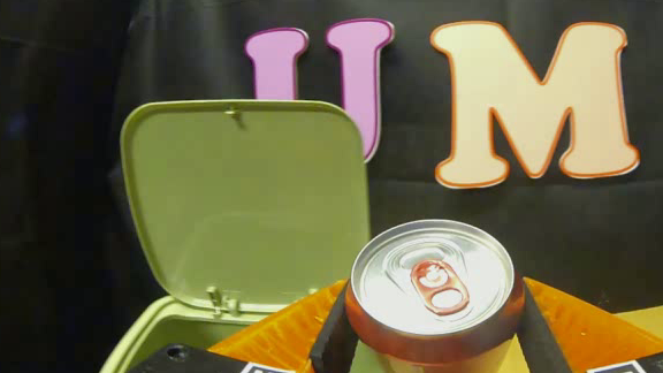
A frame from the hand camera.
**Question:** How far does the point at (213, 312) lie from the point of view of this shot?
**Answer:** 302 millimetres

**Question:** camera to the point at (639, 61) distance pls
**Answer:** 411 millimetres

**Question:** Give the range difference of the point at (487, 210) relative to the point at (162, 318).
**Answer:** 289 millimetres

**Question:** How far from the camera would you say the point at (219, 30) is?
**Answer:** 684 millimetres

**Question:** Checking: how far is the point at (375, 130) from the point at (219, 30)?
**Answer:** 415 millimetres

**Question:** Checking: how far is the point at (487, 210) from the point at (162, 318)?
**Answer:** 504 millimetres

